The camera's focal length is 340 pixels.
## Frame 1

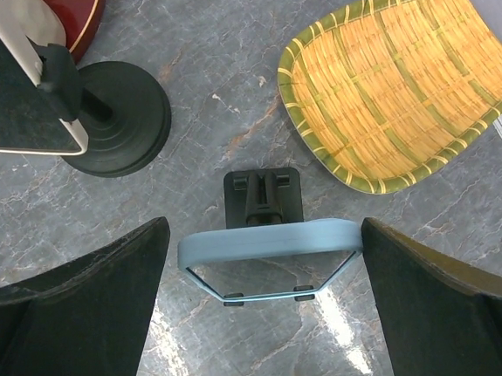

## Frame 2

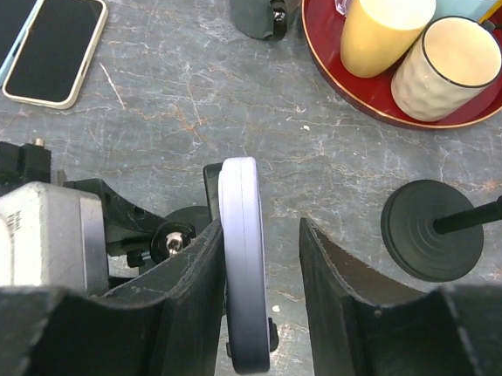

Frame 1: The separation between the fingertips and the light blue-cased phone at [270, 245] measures 2.0cm.
